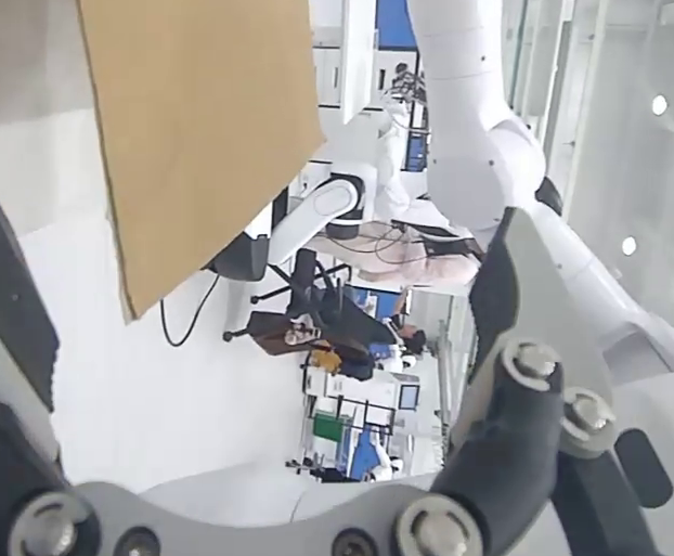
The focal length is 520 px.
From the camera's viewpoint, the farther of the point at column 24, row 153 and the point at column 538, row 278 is the point at column 24, row 153.
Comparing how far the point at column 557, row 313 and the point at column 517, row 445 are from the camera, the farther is the point at column 557, row 313.
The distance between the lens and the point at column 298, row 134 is 34 centimeters.
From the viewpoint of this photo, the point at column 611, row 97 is 629 centimeters away.
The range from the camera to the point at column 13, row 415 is 7 centimeters.
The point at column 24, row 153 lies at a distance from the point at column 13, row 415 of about 31 centimeters.
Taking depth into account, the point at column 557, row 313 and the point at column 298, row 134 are 27 centimeters apart.
